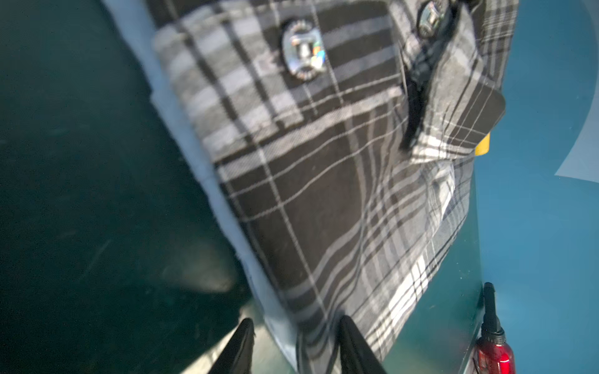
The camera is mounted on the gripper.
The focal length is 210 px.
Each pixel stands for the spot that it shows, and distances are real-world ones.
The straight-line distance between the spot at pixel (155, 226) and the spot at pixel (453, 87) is 15.2cm.
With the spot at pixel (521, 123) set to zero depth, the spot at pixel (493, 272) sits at 9.3cm.
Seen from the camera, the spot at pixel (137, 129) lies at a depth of 7.1cm.
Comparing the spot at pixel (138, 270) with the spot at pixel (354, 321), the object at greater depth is the spot at pixel (354, 321).
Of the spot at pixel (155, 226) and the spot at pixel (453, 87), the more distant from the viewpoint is the spot at pixel (453, 87).
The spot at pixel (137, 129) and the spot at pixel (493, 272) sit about 52.5cm from each other.
